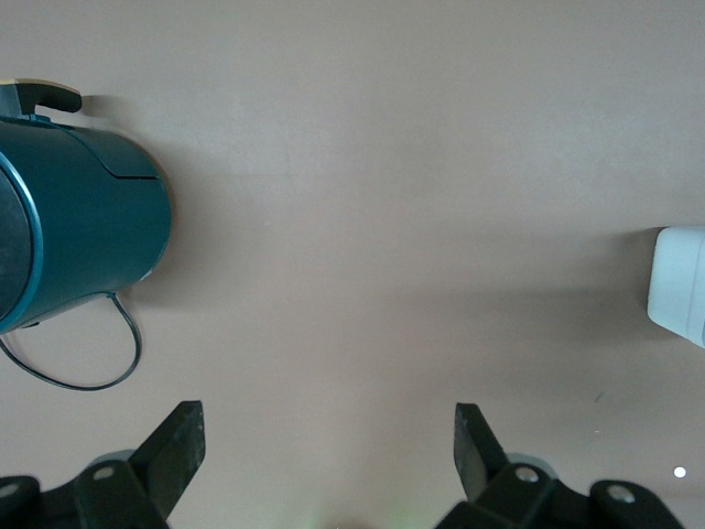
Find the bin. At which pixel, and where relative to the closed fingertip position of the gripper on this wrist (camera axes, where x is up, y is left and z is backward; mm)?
(679, 282), offset (45, -427, -381)

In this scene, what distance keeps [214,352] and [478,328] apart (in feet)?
1.332

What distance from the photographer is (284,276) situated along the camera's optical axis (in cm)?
63.4

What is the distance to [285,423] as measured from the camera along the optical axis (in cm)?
68.0

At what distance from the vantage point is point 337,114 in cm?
58.7

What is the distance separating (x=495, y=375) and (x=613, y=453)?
0.775ft

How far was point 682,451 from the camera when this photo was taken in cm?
67.0

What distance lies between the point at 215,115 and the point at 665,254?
64.4 cm

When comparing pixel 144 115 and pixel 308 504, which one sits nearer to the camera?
pixel 144 115

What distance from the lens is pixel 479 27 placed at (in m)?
0.561

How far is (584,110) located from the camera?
0.577 metres

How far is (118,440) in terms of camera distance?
27.34 inches

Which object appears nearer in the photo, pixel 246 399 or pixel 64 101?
pixel 64 101

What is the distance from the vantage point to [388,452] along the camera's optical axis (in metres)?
0.685

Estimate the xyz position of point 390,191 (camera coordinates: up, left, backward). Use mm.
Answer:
(111, -49, -606)

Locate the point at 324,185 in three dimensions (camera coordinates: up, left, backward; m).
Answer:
(0.119, 0.045, -0.607)

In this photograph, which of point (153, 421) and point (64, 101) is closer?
point (64, 101)

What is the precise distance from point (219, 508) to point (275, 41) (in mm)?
735
